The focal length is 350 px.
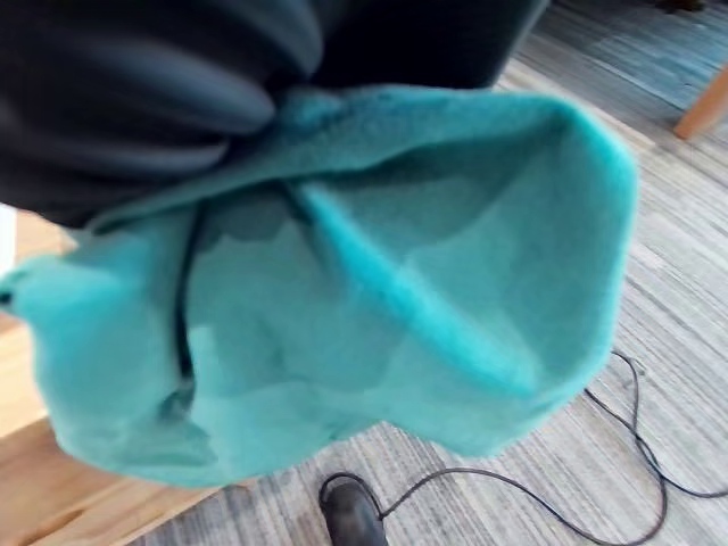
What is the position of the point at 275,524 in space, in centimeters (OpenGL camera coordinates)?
(-12.6, -36.5, -56.3)

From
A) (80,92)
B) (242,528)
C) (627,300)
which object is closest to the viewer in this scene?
(80,92)

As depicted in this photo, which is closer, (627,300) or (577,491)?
(577,491)

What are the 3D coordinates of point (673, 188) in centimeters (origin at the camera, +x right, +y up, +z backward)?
(97.5, 32.3, -109.1)

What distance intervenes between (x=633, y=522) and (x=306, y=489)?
538 mm

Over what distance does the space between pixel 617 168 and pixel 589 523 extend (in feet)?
2.372

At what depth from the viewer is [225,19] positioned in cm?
5.1

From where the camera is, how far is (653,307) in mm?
836

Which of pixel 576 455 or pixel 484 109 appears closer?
pixel 484 109

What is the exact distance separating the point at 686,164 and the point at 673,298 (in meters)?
0.631

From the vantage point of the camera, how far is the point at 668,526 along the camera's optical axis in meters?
0.579

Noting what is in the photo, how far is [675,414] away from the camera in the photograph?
27.19 inches

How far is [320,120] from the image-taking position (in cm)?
6.7

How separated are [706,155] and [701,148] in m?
0.039

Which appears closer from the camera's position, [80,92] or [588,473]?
[80,92]

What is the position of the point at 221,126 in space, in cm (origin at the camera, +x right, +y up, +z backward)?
(-2.3, 2.9, -6.2)

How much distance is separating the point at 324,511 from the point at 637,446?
1.886ft

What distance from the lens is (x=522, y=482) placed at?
609mm

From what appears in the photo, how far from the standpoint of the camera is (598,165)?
7.0 cm

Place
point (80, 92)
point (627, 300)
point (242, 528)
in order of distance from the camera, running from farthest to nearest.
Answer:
point (627, 300)
point (242, 528)
point (80, 92)

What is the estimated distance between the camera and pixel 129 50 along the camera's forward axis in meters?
0.047

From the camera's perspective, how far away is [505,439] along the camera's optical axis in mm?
104

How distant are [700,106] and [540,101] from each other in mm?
1824
